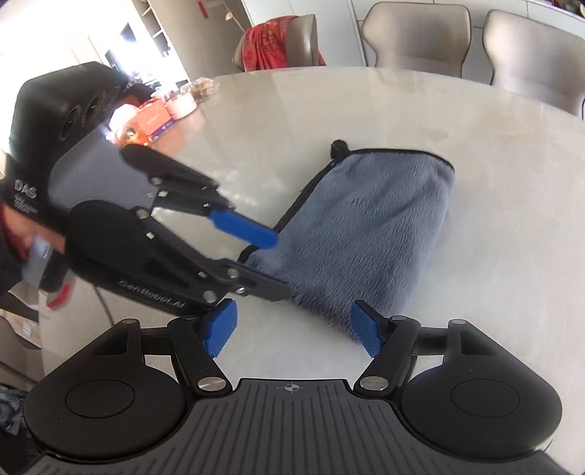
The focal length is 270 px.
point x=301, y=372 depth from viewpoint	19.0 cm
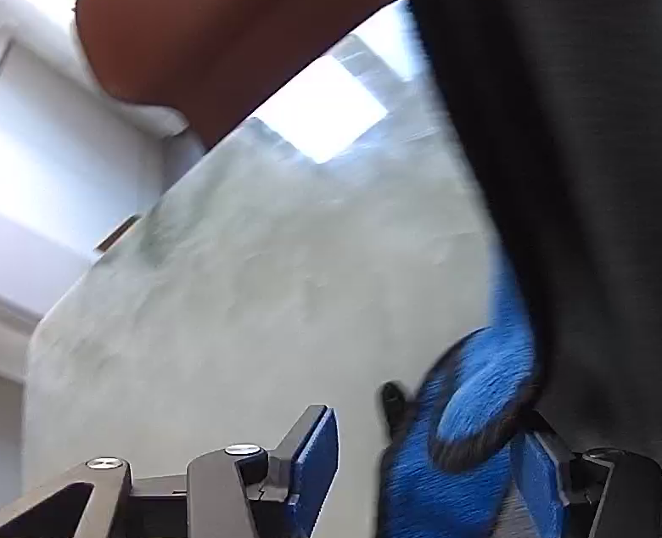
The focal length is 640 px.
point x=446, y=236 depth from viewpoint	35.5 cm
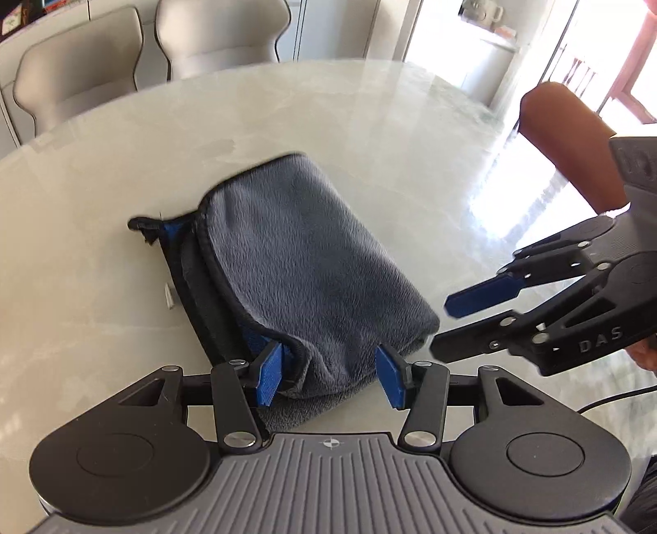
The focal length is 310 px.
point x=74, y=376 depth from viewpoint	15.6 cm
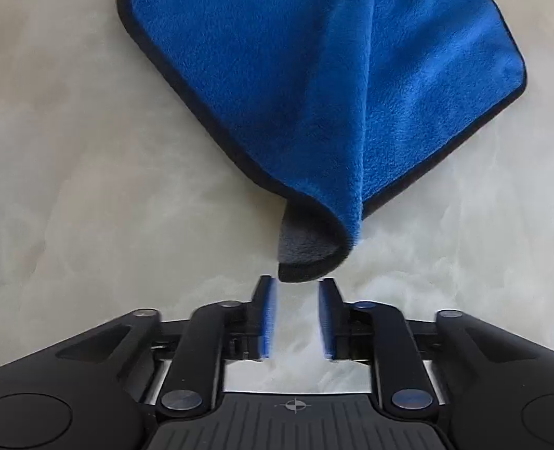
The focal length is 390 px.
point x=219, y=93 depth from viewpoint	20.8 cm
